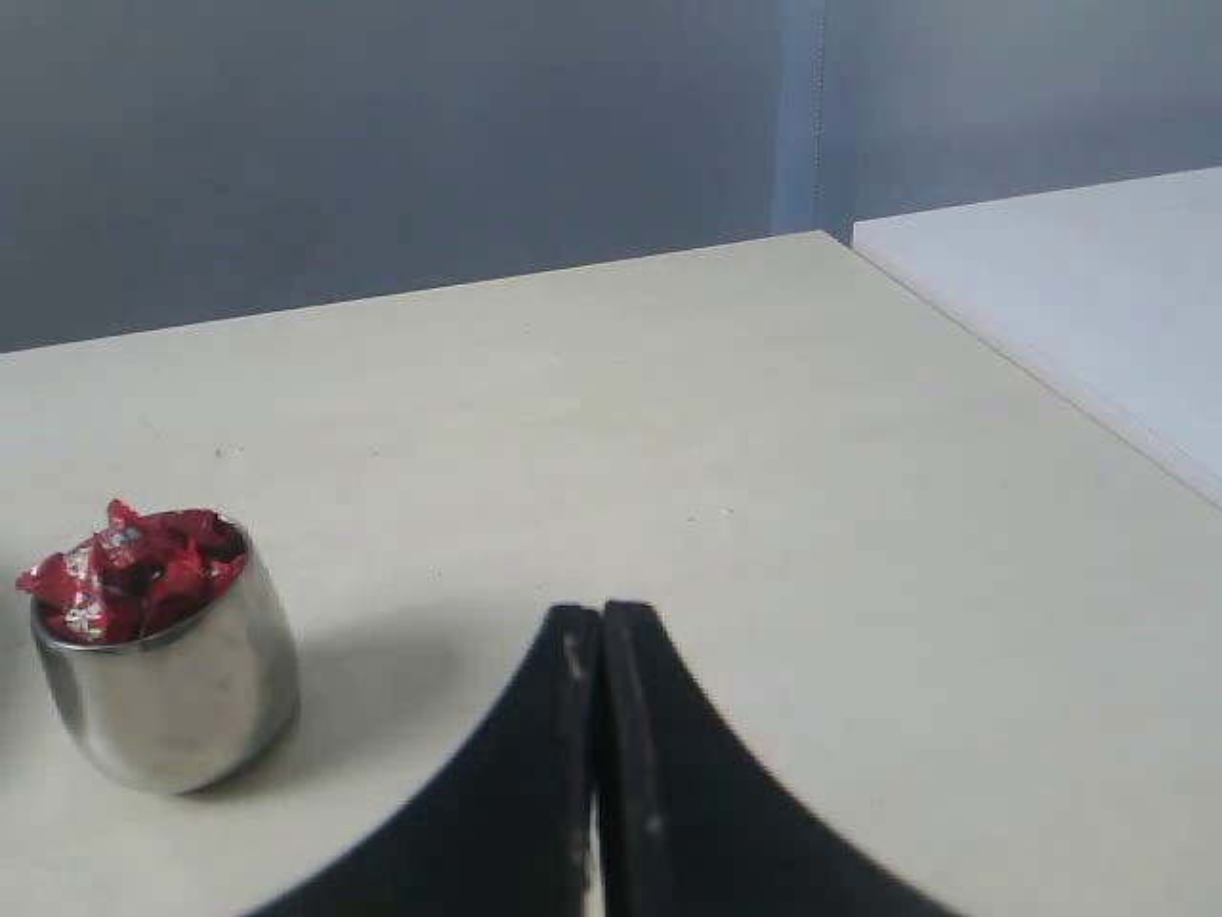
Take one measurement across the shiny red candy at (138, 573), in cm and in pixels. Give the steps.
True size ≈ 3.9 cm
Edge pixels: (105, 529), (175, 623)
Apparent size = √((175 − 105)² + (623 − 529)²) = 117 px
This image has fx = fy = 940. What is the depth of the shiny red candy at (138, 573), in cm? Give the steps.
Depth = focal length × true size ÷ apparent size = 940 × 3.9 ÷ 117 = 31.3 cm
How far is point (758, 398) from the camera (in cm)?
53.1
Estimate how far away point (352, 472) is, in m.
0.49
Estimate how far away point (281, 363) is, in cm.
59.9
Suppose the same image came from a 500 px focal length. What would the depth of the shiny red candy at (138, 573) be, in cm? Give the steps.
Depth = focal length × true size ÷ apparent size = 500 × 3.9 ÷ 117 = 16.7 cm
